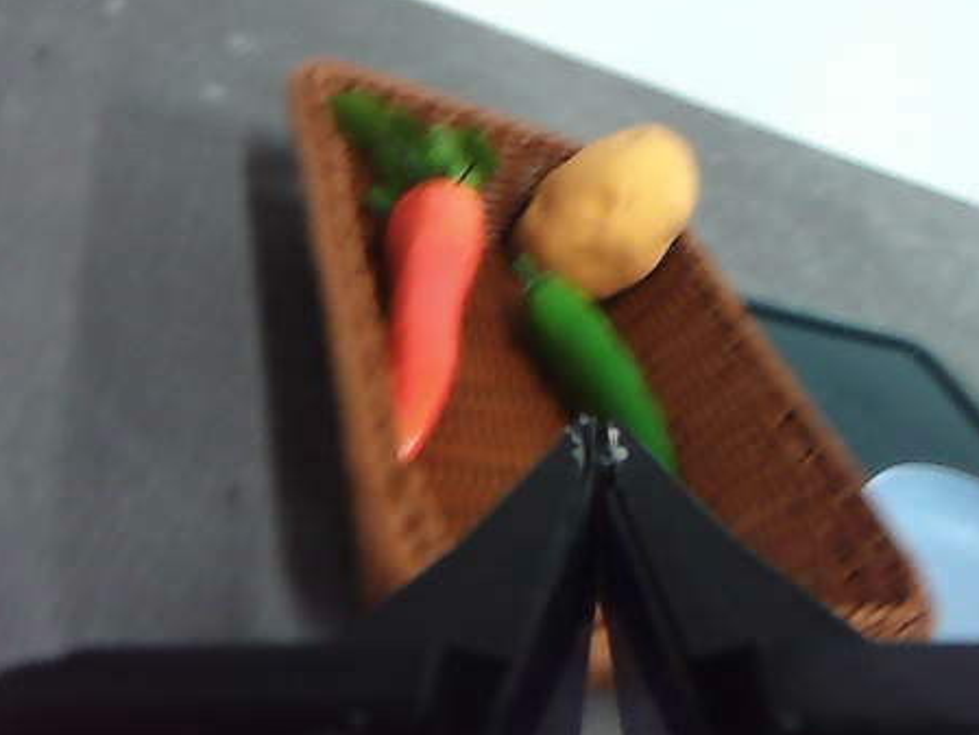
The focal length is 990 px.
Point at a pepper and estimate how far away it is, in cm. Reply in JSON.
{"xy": [589, 363], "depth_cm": 38.2}
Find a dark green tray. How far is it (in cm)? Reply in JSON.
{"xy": [895, 404], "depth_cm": 58.0}
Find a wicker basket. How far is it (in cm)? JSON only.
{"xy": [764, 461], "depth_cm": 37.6}
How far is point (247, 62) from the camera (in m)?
0.539
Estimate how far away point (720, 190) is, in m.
0.756
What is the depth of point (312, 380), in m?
0.353
